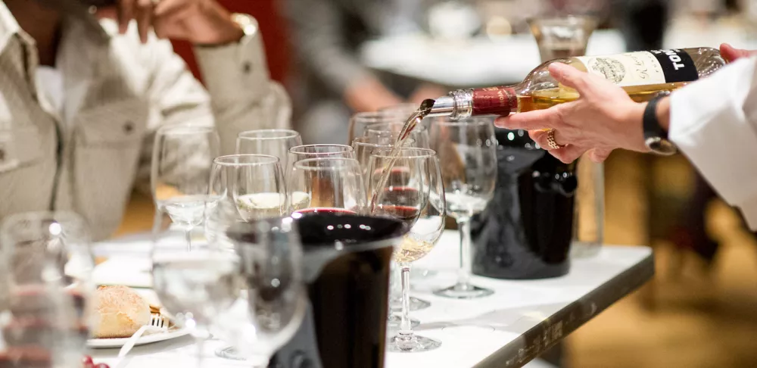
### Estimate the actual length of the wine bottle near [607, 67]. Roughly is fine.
around 0.3 m

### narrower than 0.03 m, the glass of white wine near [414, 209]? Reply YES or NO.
NO

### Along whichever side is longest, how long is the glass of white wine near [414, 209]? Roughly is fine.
around 0.2 m

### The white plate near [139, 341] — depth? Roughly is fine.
around 1.3 m

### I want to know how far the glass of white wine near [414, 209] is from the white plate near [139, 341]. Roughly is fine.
around 0.3 m

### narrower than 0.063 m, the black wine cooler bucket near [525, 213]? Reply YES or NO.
NO

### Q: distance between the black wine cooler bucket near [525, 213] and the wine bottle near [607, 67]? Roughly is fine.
around 0.3 m

